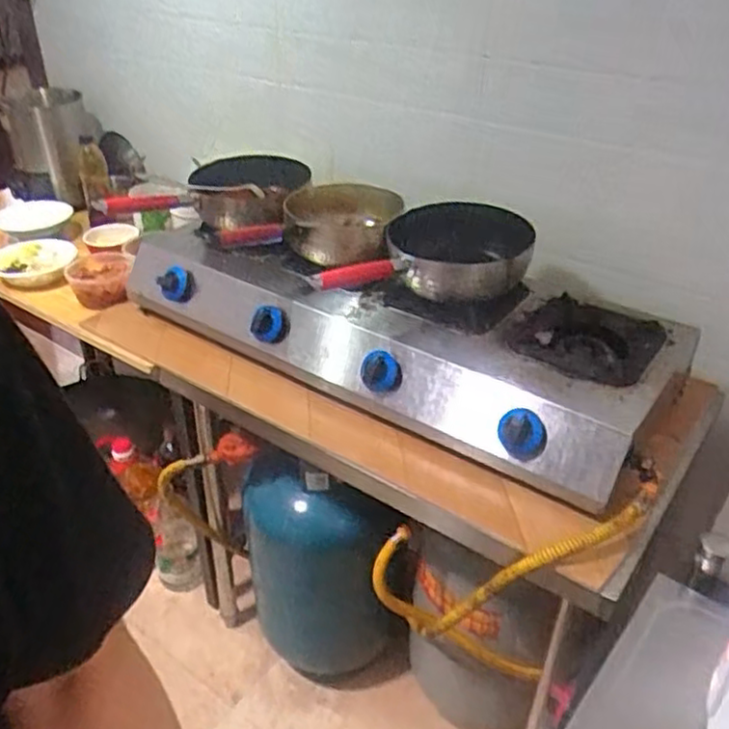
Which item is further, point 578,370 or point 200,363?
point 200,363

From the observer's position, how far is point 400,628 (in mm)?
1300

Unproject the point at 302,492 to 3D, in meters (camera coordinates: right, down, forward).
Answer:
(-0.111, 0.228, 1.255)

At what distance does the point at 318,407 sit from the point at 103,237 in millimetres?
911

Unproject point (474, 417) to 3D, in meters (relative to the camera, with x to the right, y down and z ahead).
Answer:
(0.148, 0.070, 0.942)

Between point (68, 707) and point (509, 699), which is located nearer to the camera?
point (68, 707)

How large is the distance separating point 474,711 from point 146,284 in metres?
1.02

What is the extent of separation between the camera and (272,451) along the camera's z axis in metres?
1.27

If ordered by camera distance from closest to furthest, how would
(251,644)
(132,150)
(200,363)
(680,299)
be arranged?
1. (680,299)
2. (200,363)
3. (251,644)
4. (132,150)

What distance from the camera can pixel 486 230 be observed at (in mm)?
1209

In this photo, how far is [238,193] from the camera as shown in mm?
1334

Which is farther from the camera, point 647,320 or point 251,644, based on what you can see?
point 251,644

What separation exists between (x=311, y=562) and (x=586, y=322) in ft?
2.12

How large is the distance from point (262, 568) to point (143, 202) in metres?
0.74

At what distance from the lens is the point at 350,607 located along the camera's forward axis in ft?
4.31

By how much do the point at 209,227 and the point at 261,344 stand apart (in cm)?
31.0

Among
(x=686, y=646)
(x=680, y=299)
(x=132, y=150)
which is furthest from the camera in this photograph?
(x=132, y=150)

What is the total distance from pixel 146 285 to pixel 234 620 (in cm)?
81.0

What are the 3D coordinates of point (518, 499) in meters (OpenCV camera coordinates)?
(0.207, 0.183, 0.948)

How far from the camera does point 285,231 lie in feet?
3.88

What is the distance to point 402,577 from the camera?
115.2 centimetres

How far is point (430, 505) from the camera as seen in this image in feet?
3.02

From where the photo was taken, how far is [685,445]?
1.01 metres
